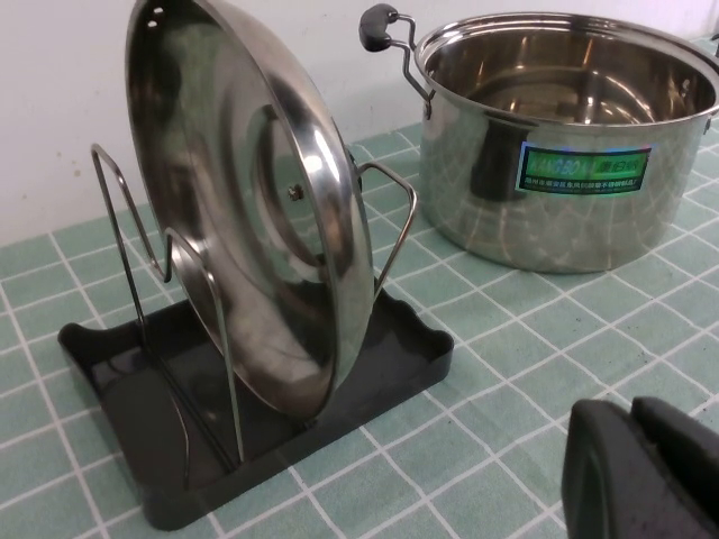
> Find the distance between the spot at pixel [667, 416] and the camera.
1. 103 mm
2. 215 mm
1. 103 mm
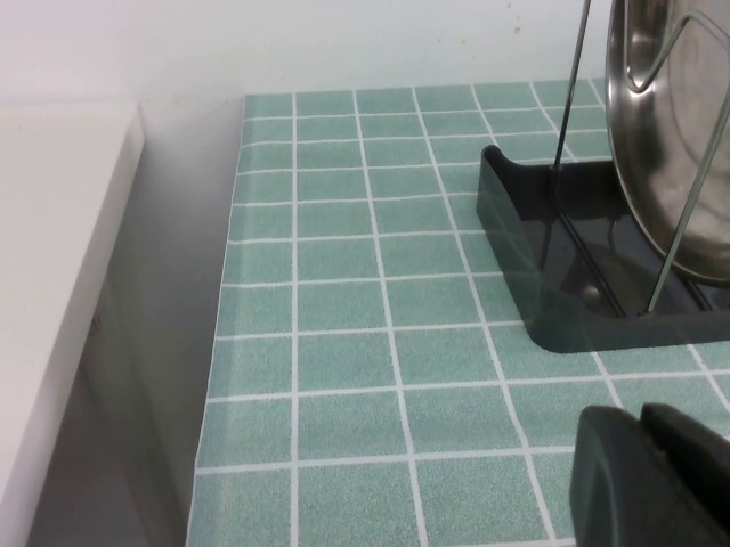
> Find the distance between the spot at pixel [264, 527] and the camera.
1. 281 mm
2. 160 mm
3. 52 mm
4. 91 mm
1. 281 mm
